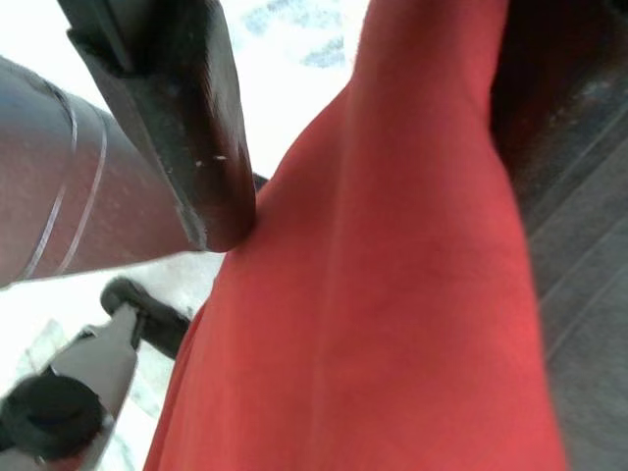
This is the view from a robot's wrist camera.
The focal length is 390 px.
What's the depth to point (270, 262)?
81 mm
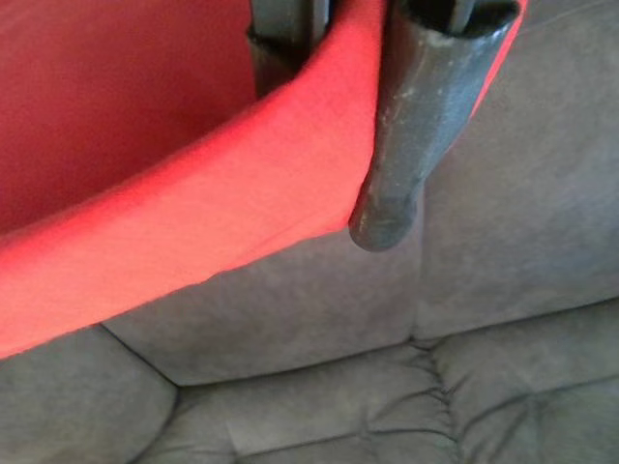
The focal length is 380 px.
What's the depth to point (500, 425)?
648 mm
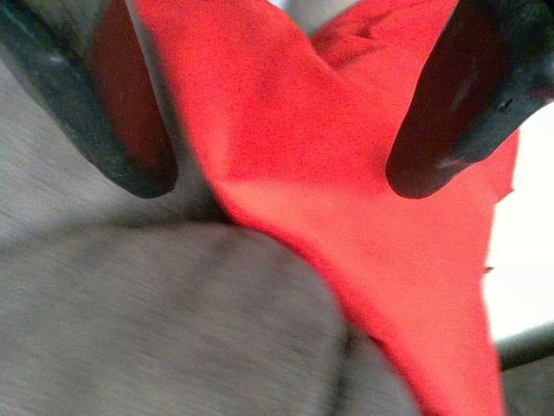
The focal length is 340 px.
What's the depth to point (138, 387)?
62 mm
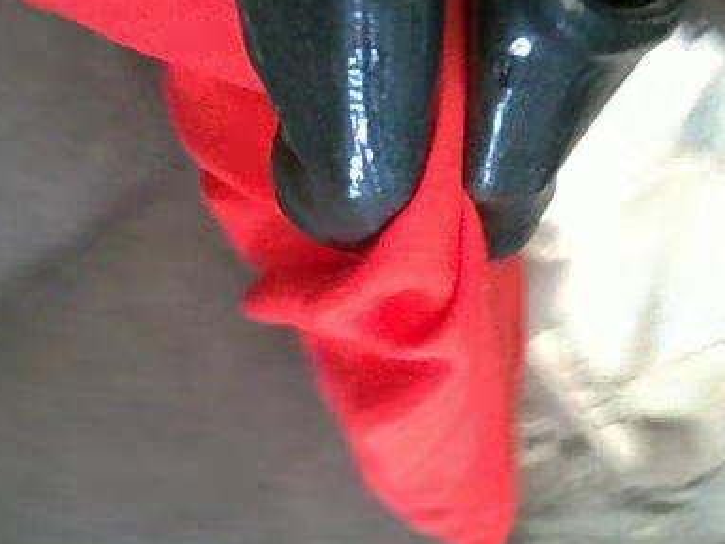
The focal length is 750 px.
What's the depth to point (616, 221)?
917 mm
